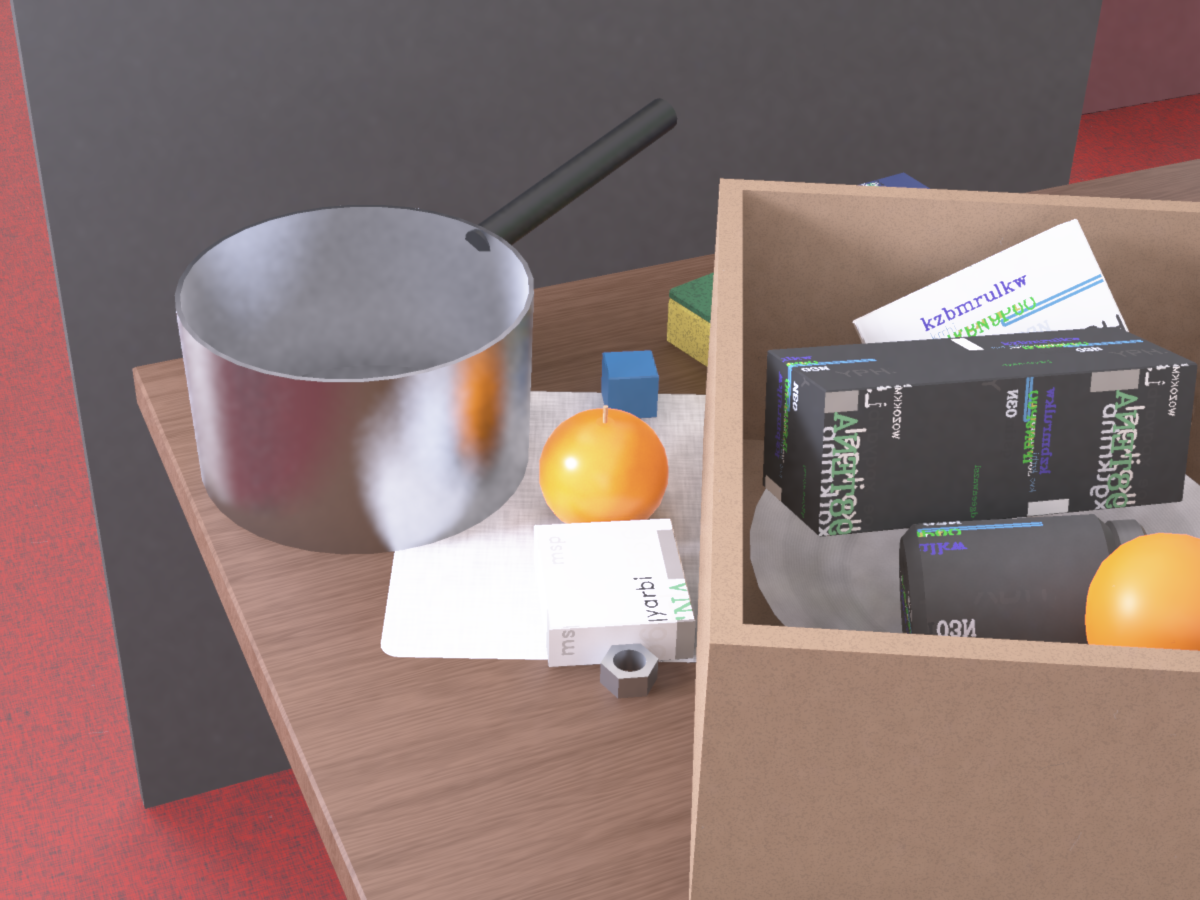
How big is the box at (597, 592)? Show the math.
True span ≈ 7.7 cm
Edge pixels: (539, 596), (687, 587)
Apparent span = √((687 − 539)² + (596 − 587)²) = 148 px
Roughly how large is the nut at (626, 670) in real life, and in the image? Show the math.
True span ≈ 2.9 cm
Edge pixels: (600, 670), (657, 670)
Apparent span = 657 − 600 = 57 px
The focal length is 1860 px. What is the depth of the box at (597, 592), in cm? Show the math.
Depth = focal length × true span ÷ apparent span = 1860 × 7.7 ÷ 148 = 96.8 cm
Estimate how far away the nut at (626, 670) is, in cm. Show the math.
Depth = focal length × true span ÷ apparent span = 1860 × 2.9 ÷ 57 = 94.6 cm
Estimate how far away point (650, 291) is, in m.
1.277
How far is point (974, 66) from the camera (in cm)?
165.7
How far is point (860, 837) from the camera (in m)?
0.767
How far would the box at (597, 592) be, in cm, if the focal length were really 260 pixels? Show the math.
Depth = focal length × true span ÷ apparent span = 260 × 7.7 ÷ 148 = 13.5 cm
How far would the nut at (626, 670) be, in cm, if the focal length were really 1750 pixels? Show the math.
Depth = focal length × true span ÷ apparent span = 1750 × 2.9 ÷ 57 = 89.0 cm
